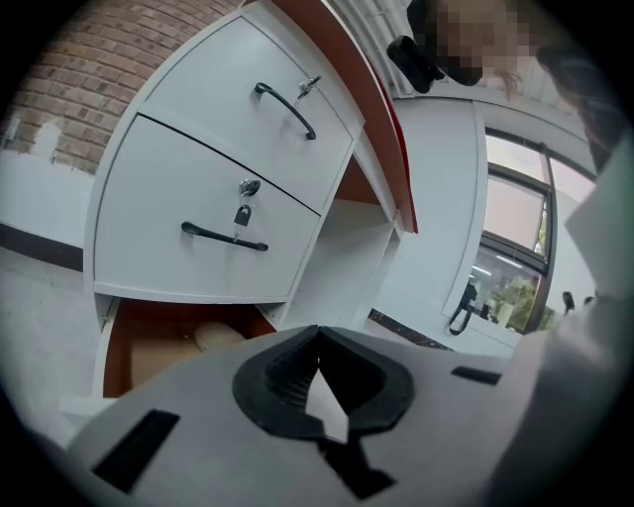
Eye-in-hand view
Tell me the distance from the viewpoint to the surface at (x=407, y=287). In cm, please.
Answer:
105.9 cm, roughly.
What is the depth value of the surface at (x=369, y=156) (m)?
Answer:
That's 0.368 m.
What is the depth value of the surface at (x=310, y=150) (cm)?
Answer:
Somewhere near 21.5 cm.
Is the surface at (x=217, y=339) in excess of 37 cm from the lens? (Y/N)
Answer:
N
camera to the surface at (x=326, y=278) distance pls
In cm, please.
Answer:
Looks like 85.0 cm.
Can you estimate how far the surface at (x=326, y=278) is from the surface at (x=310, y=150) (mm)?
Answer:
Best guess: 713 mm.
